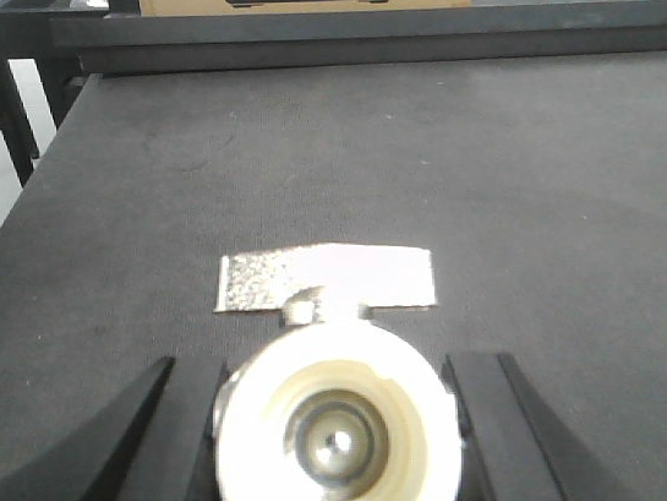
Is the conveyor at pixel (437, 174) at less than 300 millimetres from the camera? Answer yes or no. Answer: No.
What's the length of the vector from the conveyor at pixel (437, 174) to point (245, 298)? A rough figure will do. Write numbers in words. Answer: Five hundred fourteen millimetres.
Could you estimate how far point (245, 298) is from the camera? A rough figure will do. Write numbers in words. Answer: One hundred forty-nine millimetres.
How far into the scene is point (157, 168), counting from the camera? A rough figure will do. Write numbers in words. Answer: Six hundred sixty millimetres.
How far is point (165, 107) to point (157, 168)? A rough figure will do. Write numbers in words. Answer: One hundred sixty millimetres.
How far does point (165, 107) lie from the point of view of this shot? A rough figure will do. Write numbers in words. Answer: Seven hundred eighty-four millimetres.
